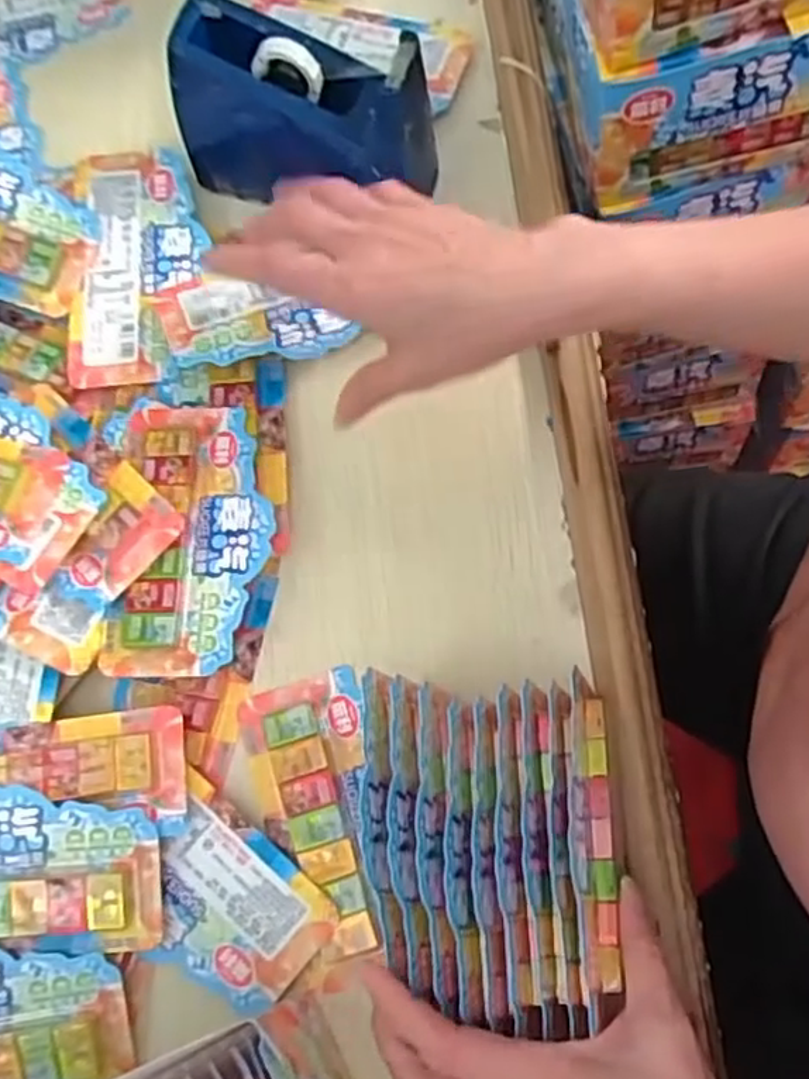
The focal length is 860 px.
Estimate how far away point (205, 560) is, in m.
0.42
